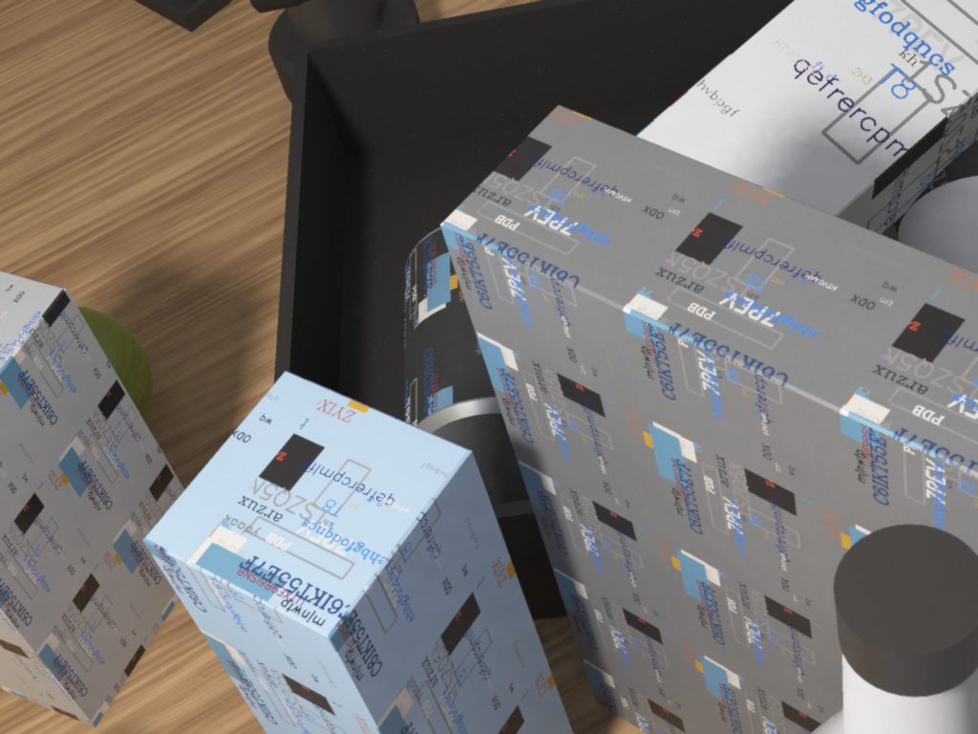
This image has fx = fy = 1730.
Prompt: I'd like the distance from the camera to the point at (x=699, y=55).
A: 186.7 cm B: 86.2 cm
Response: B

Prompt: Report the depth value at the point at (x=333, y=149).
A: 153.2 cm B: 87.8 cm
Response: B

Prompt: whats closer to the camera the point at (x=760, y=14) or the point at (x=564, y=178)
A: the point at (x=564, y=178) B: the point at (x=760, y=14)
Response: A

